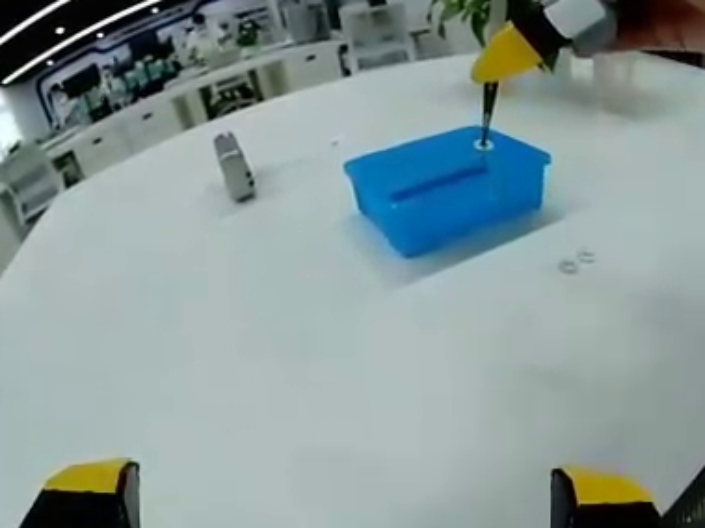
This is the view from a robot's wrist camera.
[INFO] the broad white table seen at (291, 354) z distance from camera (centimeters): 26.6
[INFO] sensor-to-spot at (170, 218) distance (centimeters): 50.6
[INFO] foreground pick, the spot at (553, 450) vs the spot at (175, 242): spot at (553, 450)
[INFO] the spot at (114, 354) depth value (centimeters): 30.1
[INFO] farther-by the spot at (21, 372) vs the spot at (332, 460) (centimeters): 10.6
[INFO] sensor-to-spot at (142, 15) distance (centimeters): 398.1
